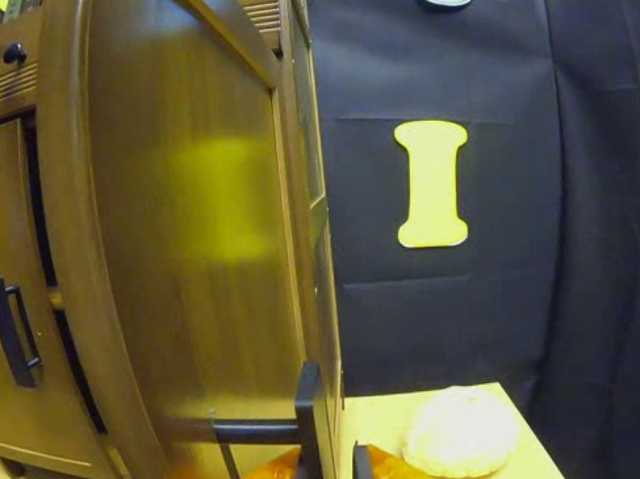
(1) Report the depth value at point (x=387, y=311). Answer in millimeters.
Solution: 1006 millimetres
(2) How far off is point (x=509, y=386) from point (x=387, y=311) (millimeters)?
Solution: 487 millimetres
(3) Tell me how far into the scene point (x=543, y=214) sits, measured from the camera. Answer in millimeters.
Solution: 980 millimetres
